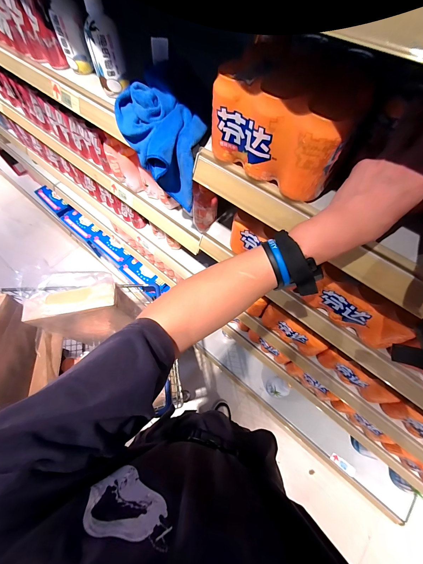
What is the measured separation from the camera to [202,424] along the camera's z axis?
1.548 feet

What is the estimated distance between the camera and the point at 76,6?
49.7cm

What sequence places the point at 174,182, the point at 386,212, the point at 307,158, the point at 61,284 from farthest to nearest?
the point at 61,284 > the point at 174,182 > the point at 307,158 > the point at 386,212

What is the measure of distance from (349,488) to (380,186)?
1.496m

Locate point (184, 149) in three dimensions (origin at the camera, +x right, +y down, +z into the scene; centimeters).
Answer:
(-4.8, -22.8, 41.7)

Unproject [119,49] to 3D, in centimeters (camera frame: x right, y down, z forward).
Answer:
(-18.1, -45.3, 47.0)

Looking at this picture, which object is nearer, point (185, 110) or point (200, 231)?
point (185, 110)

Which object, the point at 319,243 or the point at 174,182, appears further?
the point at 174,182

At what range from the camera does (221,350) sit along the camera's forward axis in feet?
4.528

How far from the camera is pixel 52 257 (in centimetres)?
166.6

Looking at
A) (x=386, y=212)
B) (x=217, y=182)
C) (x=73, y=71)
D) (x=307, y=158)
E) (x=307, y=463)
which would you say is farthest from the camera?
(x=307, y=463)

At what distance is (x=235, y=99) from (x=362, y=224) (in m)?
0.224

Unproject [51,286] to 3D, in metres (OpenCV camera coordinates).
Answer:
(-0.488, 0.012, 0.723)

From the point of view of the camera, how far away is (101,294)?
687 millimetres

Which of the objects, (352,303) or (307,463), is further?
(307,463)

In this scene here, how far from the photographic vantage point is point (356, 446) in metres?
1.160

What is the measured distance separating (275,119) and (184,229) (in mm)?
431

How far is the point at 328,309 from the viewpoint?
503mm

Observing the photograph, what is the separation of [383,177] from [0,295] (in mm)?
954

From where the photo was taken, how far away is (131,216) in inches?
36.56

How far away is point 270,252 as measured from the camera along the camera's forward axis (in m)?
0.288

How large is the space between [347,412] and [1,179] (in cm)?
291.5

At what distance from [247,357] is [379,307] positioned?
1.044 metres
